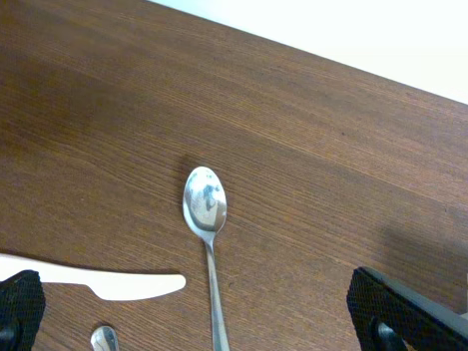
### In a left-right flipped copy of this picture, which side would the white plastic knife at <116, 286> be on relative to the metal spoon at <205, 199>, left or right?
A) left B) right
B) right

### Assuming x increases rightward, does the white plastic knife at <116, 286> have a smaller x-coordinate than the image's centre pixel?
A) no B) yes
B) yes

